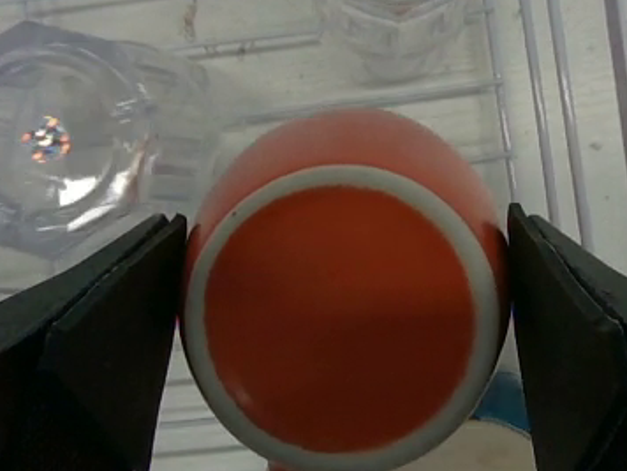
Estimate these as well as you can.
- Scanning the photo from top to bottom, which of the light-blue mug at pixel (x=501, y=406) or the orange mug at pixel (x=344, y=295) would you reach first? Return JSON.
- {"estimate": "the orange mug"}
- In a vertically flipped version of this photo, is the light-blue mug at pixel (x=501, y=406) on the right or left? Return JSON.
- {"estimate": "right"}
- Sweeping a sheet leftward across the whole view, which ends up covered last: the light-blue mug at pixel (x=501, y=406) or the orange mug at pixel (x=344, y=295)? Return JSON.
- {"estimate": "the orange mug"}
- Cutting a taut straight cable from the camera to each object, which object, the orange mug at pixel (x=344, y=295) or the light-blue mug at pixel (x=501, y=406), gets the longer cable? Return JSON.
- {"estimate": "the light-blue mug"}
